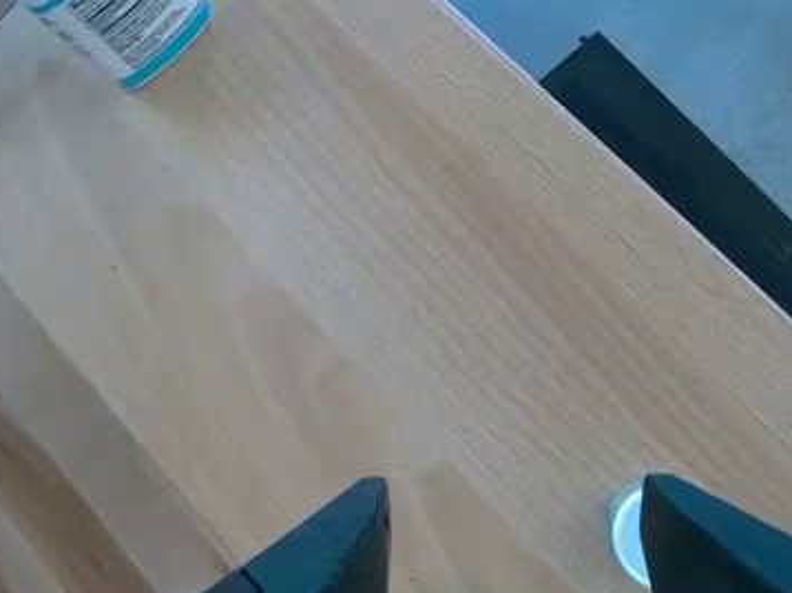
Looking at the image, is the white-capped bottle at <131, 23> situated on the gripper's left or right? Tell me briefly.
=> Left!
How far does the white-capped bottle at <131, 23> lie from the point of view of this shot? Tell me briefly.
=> Estimated at 0.25 meters.
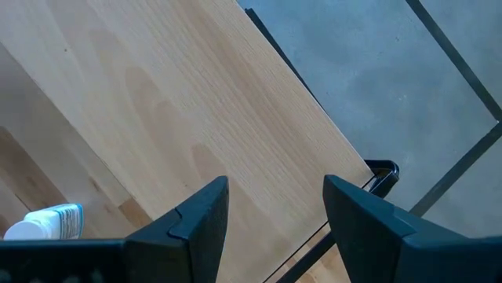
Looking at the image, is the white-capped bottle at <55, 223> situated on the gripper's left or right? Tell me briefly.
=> Left!
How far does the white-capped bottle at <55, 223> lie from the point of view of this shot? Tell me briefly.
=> Estimated at 0.29 meters.
